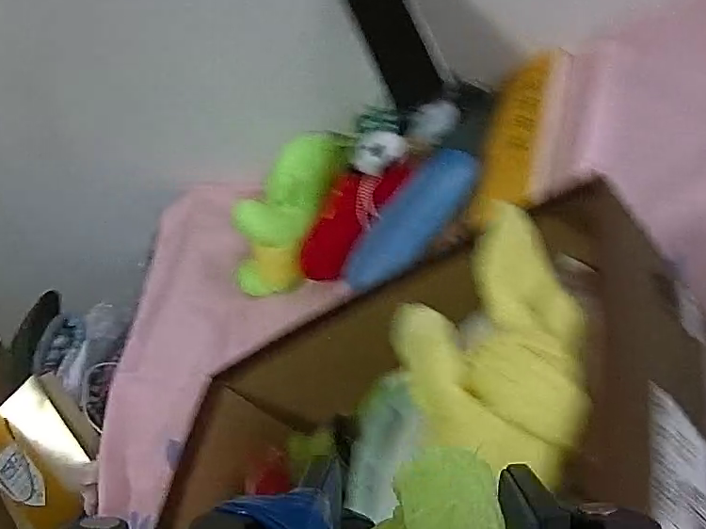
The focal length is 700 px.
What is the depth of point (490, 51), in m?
0.671
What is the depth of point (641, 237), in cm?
32.3
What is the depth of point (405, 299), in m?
0.401
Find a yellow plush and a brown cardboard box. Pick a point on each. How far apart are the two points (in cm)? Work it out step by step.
Yellow plush: pixel (506, 400), depth ≈ 24.0 cm
Brown cardboard box: pixel (642, 447), depth ≈ 24.4 cm
Gap across the image ≈ 5.4 cm
Depth gap = 24.4 - 24.0 = 0.4 cm
Distance = √(gap across the image² + depth gap²) = √(5.4² + 0.4²) = 5.4 cm
